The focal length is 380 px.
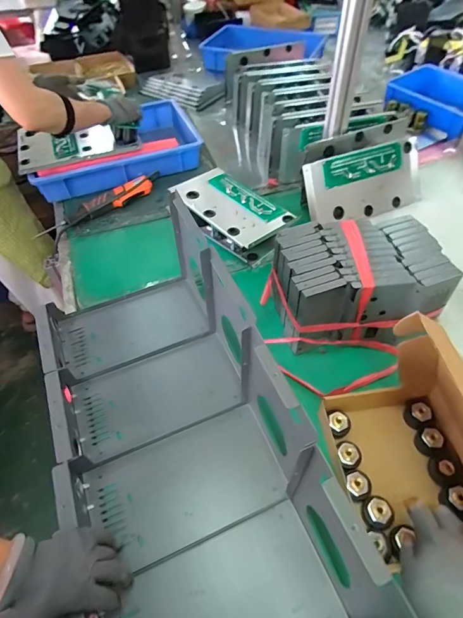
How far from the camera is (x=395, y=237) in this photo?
62.4 cm

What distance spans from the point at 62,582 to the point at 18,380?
1262 millimetres

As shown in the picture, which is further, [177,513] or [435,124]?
[435,124]

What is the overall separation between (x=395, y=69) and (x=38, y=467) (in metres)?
1.86

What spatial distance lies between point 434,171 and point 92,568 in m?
1.11

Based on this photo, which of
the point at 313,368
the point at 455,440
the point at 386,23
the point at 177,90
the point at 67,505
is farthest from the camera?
the point at 386,23

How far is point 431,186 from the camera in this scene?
3.124 feet

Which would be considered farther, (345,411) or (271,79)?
(271,79)

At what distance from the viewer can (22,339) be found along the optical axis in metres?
1.57

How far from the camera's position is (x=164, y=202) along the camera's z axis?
94.0cm

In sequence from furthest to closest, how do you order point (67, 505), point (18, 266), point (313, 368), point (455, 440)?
point (18, 266)
point (313, 368)
point (455, 440)
point (67, 505)

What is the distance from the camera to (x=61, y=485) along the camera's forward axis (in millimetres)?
491

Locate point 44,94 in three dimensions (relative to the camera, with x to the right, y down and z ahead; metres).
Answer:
(-0.354, -0.407, 0.718)

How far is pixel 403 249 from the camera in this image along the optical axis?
0.60 m

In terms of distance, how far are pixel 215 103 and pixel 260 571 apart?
51.49 inches

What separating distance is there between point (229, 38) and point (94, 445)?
1641 millimetres

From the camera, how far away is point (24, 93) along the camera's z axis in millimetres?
701

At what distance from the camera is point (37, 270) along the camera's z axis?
1.06 m

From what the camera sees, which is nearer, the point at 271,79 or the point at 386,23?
the point at 271,79

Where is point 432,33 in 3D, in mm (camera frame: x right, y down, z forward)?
(672, -917, 1263)

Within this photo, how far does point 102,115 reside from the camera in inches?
33.83

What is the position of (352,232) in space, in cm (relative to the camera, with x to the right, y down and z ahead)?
(20.1, -12.8, 63.0)

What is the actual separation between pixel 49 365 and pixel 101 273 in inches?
11.54
